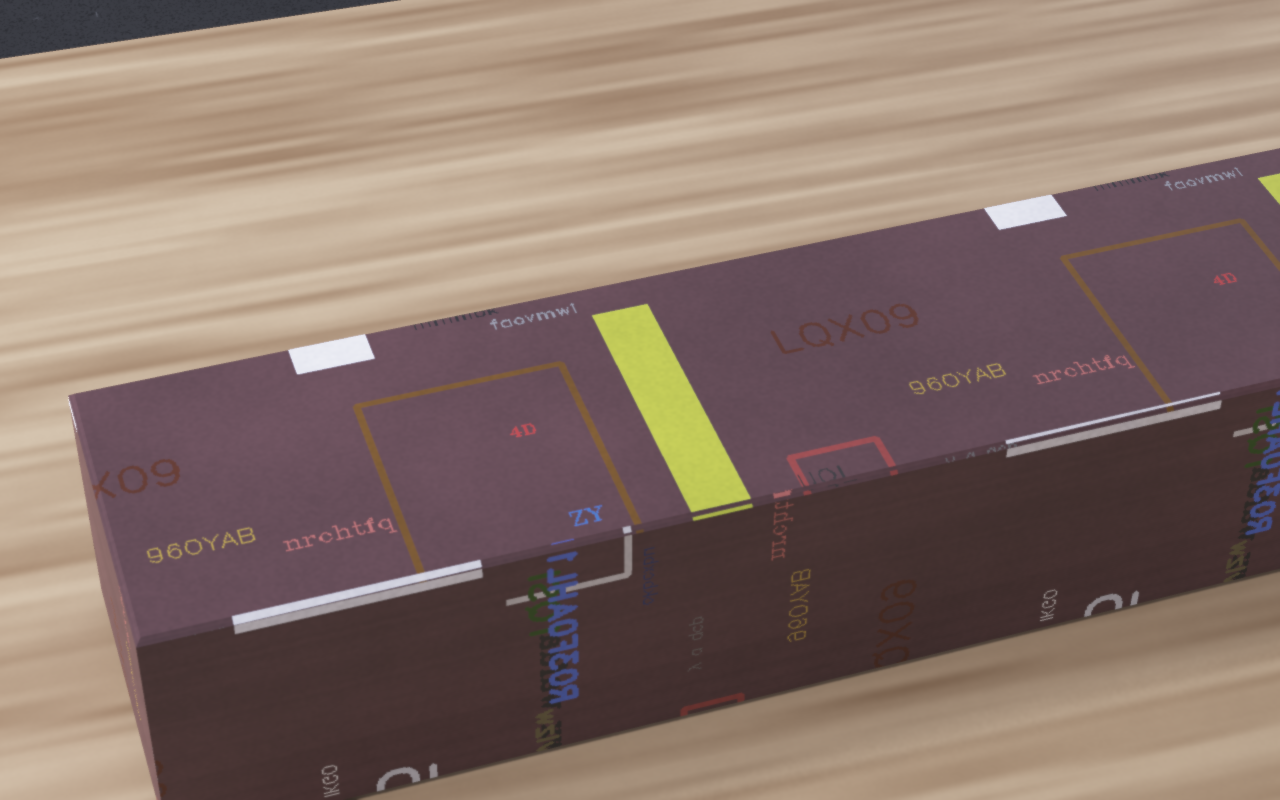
Taking depth into account, the surface at 485,576 and the surface at 288,669 are 2.7 cm apart.
In camera coordinates, the surface at 949,515 has a depth of 35.7 cm.
In this image, the depth of the surface at 288,669 is roughly 33.5 cm.
From where the picture was taken, the surface at 871,620 is about 36.6 cm away.
The surface at 92,507 lies at roughly 35.7 cm from the camera.
The surface at 248,477 has a depth from the camera of 34.6 cm.
